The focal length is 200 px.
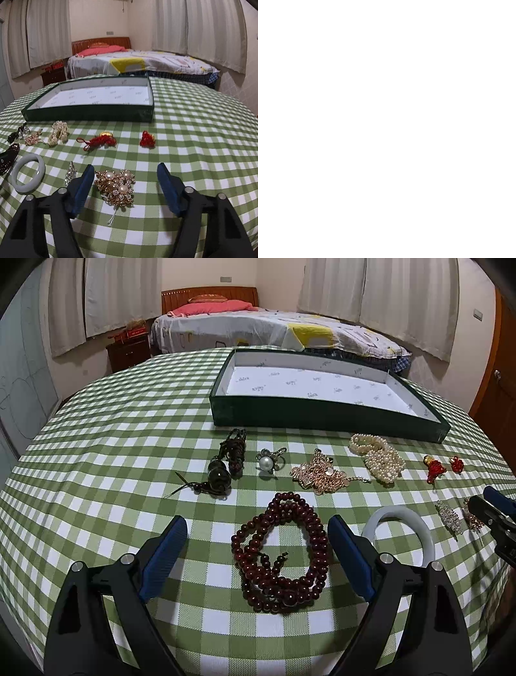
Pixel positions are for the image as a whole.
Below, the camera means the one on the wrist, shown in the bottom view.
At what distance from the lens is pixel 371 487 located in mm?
152

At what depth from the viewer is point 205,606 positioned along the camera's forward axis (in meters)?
0.087

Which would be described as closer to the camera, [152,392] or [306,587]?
[306,587]

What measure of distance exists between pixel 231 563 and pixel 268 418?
139 millimetres

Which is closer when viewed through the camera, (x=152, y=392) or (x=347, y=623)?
(x=347, y=623)

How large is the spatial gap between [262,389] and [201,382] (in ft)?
0.335

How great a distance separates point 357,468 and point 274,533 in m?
0.101

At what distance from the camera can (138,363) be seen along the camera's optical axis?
160.2 cm

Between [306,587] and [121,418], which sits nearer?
[306,587]

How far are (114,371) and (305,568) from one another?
2.276 m

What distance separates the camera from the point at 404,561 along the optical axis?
0.334 feet

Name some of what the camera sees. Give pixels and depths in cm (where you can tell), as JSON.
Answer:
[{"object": "pearls", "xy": [379, 457], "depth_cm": 16.2}, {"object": "beads", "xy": [280, 553], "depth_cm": 11.4}, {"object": "tray", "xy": [322, 419], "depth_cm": 19.3}, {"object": "bangle", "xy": [400, 531]}]

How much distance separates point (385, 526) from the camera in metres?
0.125

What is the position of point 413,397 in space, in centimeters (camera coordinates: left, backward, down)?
(-28.4, -26.4, -12.5)

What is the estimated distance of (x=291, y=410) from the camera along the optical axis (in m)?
0.186

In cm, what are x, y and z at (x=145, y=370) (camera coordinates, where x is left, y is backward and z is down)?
(26.1, -36.7, -22.0)

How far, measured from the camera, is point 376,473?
0.517ft

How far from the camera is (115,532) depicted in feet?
0.368
